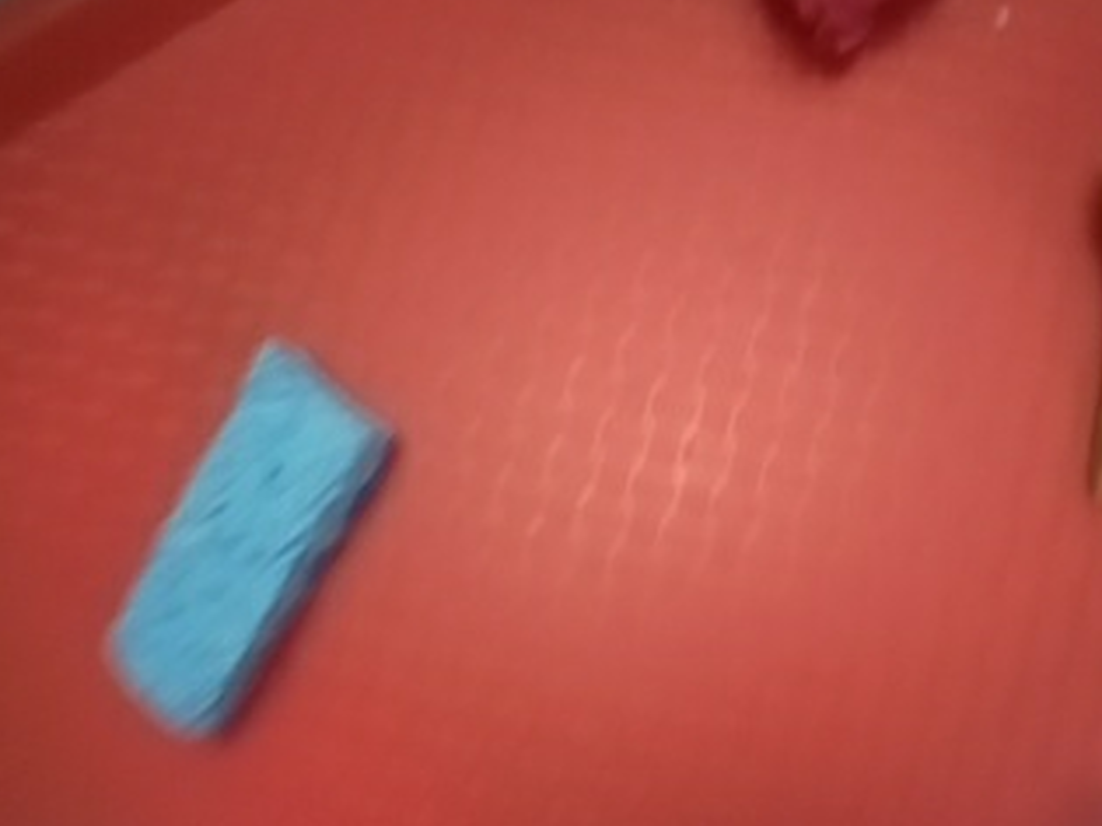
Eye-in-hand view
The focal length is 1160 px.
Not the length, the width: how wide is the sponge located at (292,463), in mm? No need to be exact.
27 mm

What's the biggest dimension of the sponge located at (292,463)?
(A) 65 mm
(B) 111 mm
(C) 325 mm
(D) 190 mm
A

